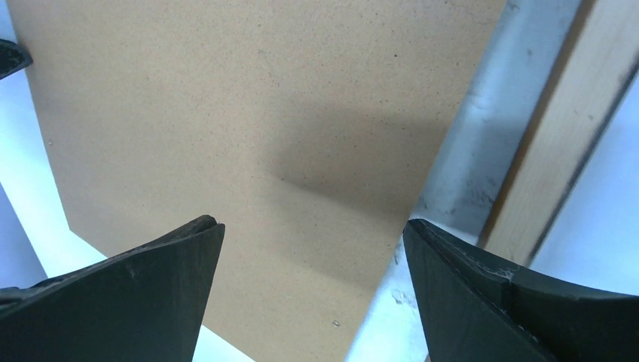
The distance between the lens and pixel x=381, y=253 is 18 cm.
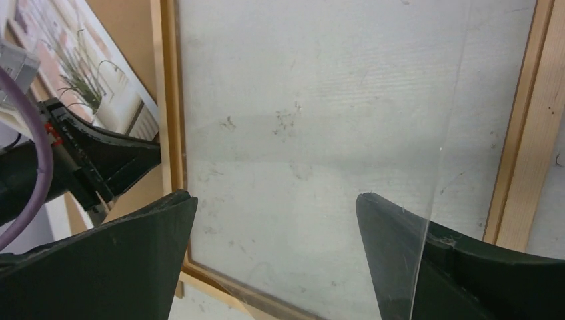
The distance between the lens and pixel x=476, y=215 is 20 cm.
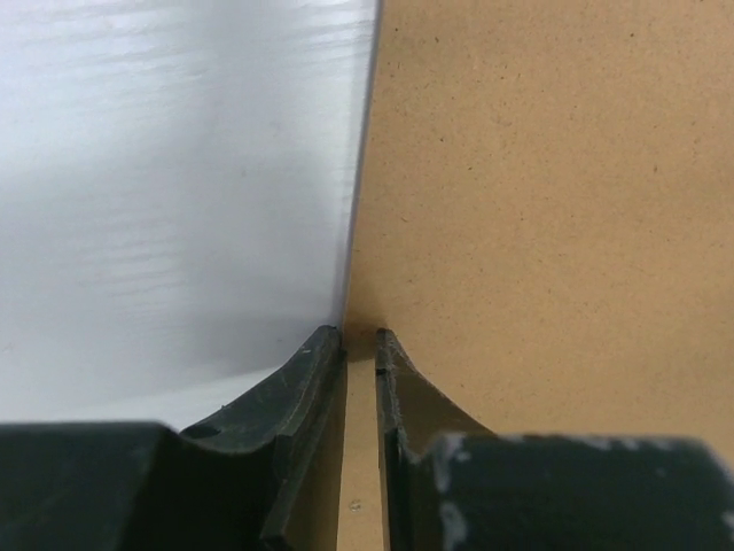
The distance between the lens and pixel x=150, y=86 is 11 cm.
